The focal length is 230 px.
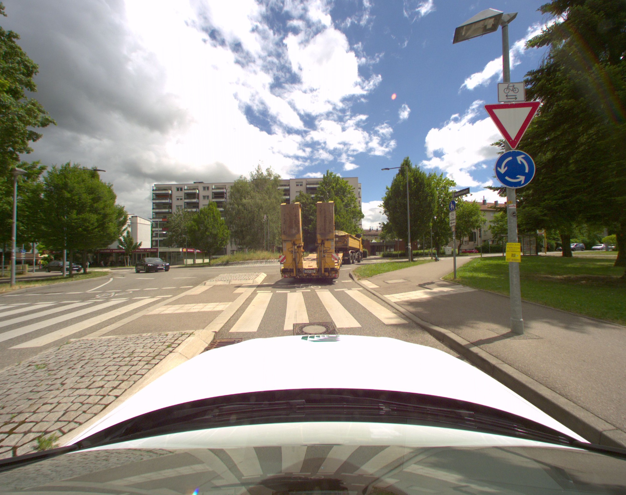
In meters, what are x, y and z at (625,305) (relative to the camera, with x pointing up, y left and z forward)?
(-1.17, -6.16, 4.69)

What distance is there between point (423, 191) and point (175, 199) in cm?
7315

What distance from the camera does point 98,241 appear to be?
1658cm

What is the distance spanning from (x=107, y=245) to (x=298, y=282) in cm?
2032

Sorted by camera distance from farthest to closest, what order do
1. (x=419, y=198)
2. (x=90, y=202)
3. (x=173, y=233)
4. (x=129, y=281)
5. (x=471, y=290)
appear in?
1. (x=173, y=233)
2. (x=419, y=198)
3. (x=90, y=202)
4. (x=129, y=281)
5. (x=471, y=290)

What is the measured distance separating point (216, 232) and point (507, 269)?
36.5 m

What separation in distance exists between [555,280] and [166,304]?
512 inches

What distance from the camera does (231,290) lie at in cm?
869

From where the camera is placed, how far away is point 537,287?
22.2 feet

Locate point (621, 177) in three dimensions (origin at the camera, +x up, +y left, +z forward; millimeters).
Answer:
(1897, -8481, 6540)

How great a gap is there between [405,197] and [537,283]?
48.7 feet

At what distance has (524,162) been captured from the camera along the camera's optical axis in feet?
12.0

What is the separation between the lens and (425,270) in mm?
12783

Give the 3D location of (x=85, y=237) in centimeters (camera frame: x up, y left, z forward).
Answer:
(51, 1443, 1456)

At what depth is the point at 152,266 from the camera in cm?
2095

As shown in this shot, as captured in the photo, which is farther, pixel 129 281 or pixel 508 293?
pixel 129 281

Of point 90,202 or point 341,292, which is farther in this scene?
point 90,202

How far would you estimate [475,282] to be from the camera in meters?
7.86

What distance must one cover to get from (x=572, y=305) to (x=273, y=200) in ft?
150

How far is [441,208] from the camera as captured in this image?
4346 cm

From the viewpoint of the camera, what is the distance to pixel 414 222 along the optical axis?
21.7 meters

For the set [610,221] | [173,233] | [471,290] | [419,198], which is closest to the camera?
[471,290]
